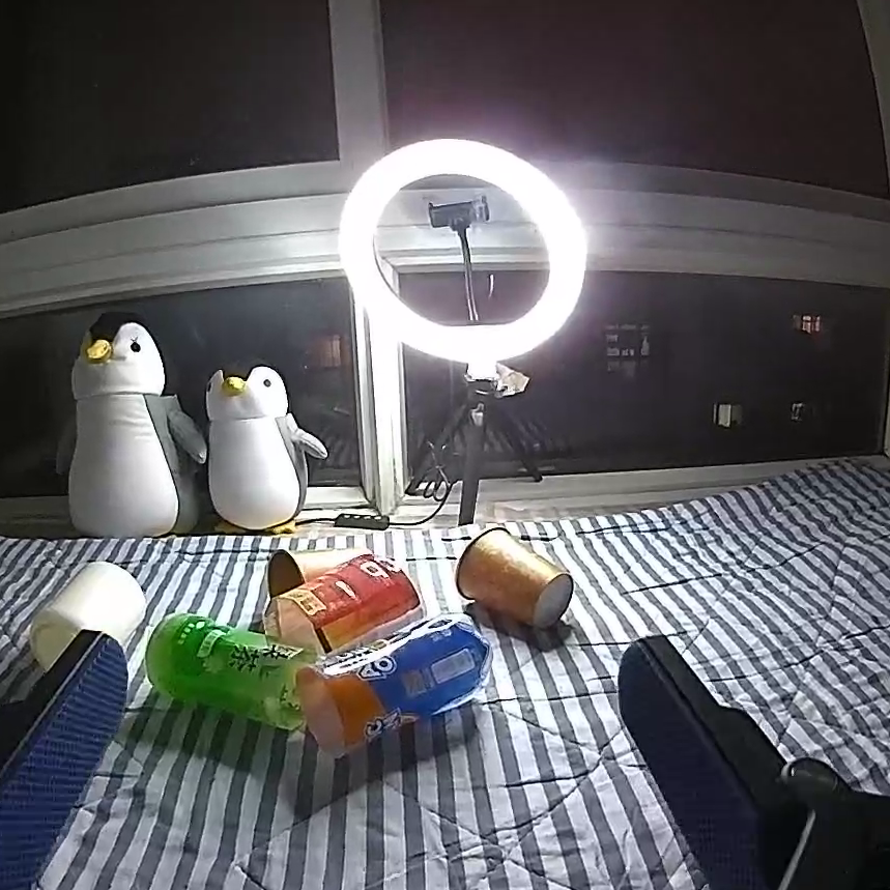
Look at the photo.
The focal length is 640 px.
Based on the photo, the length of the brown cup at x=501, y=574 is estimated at 0.10 m.
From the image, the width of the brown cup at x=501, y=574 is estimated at 0.06 m.
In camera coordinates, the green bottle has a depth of 0.42 m.
